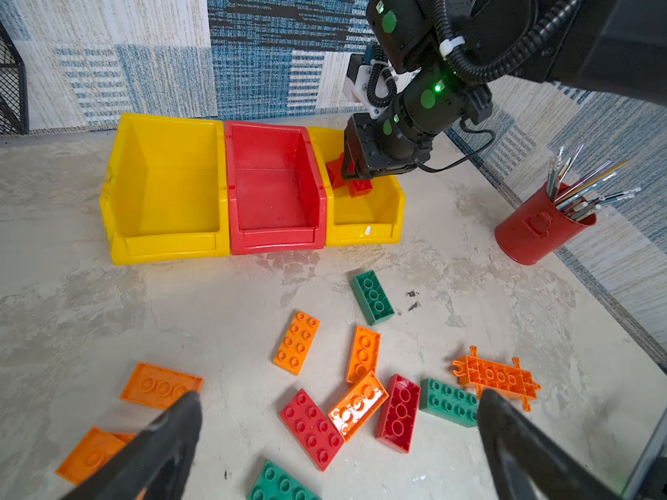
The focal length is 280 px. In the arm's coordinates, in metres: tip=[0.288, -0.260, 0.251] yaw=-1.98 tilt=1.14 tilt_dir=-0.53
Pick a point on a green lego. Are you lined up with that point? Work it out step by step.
Green lego: at (275, 478)
Spot straight below the gripper: (274, 450)
Offset right in the image ~ 0.002 m
Offset up in the image ~ -0.020 m
Image right, in the arm's axes = (cos(yaw), sin(yaw)) = (cos(-1.98), sin(-1.98)) = (-0.398, -0.917)
Image up, in the arm's axes = (-sin(yaw), cos(yaw)) = (0.917, -0.398)
Move = offset right * image right + offset up * image up = 0.002 * (-0.398, -0.917) + (-0.020) * (0.917, -0.398) = (-0.019, 0.006) m
Target = tip + move = (0.288, -0.260) + (-0.019, 0.006) = (0.269, -0.254) m
Distance to move = sqrt((-0.019)**2 + 0.006**2) = 0.01992 m
Lined up (within 0.02 m)? 0.01992 < 0.02, so yes
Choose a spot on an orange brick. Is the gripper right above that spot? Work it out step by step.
Orange brick: at (302, 328)
Spot straight below the gripper: (274, 450)
Offset right in the image ~ 0.019 m
Offset up in the image ~ 0.113 m
Image right, in the arm's axes = (cos(yaw), sin(yaw)) = (cos(-1.98), sin(-1.98)) = (-0.398, -0.917)
Image up, in the arm's axes = (-sin(yaw), cos(yaw)) = (0.917, -0.398)
Move = offset right * image right + offset up * image up = 0.019 * (-0.398, -0.917) + 0.113 * (0.917, -0.398) = (0.096, -0.062) m
Target = tip + move = (0.288, -0.260) + (0.096, -0.062) = (0.384, -0.322) m
Distance to move = sqrt(0.096**2 + (-0.062)**2) = 0.114 m
Lined up (within 0.02 m)? 0.114 >= 0.02, so no
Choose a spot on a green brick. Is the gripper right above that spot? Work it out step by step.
Green brick: at (447, 401)
Spot straight below the gripper: (274, 450)
Offset right in the image ~ 0.189 m
Offset up in the image ~ 0.042 m
Image right, in the arm's axes = (cos(yaw), sin(yaw)) = (cos(-1.98), sin(-1.98)) = (-0.398, -0.917)
Image up, in the arm's axes = (-sin(yaw), cos(yaw)) = (0.917, -0.398)
Move = offset right * image right + offset up * image up = 0.189 * (-0.398, -0.917) + 0.042 * (0.917, -0.398) = (-0.037, -0.190) m
Target = tip + move = (0.288, -0.260) + (-0.037, -0.190) = (0.251, -0.450) m
Distance to move = sqrt((-0.037)**2 + (-0.190)**2) = 0.194 m
Lined up (within 0.02 m)? 0.194 >= 0.02, so no
